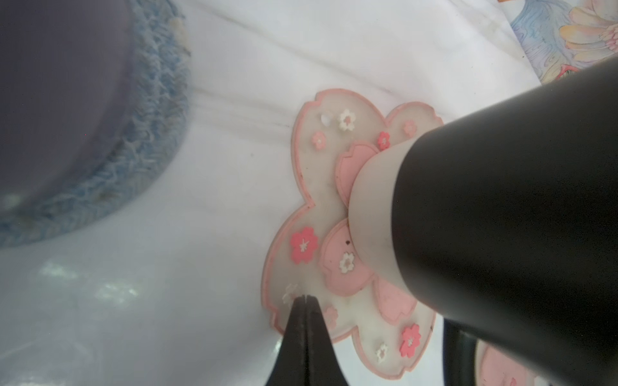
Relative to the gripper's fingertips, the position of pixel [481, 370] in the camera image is lower.
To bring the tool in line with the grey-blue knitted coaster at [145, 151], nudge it left.
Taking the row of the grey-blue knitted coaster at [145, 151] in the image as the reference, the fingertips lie below it.
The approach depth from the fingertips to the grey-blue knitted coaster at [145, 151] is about 1 cm.
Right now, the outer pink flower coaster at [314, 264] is 2 cm from the gripper tips.
